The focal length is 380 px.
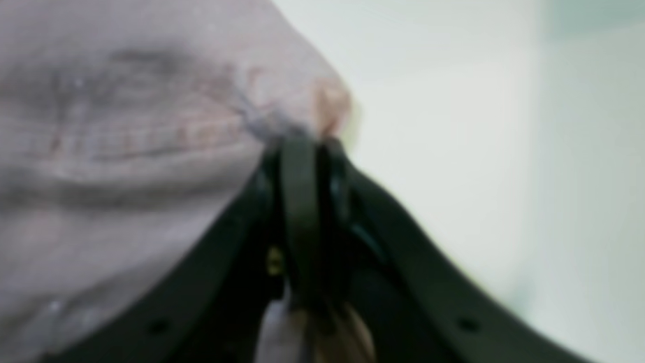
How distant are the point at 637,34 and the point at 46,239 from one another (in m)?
0.199

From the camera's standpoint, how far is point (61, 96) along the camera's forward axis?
12.6 centimetres

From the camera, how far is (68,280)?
0.381 feet

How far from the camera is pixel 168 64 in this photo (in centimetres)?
12.5

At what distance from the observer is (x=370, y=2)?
0.415ft

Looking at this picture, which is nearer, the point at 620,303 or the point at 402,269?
the point at 402,269

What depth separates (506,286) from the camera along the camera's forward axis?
0.111 m

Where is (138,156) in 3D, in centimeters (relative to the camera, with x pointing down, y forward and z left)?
(-0.8, 12.0, 5.8)

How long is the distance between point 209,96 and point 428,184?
0.073m

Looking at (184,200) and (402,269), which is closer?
(402,269)

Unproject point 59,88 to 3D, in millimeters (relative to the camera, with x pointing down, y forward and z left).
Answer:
(-30, 126, 87)

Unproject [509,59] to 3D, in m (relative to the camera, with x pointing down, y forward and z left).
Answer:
(-0.038, 0.122, -0.059)

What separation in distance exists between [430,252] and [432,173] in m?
0.047

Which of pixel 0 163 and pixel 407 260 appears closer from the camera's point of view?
pixel 407 260

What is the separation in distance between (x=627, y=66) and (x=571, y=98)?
2.1 cm

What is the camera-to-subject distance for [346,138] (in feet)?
0.391

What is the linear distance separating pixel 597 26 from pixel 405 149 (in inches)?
2.88

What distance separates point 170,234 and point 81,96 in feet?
0.181

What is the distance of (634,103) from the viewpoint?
0.119 meters

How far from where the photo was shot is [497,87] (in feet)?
0.397

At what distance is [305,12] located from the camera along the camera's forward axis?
127 millimetres
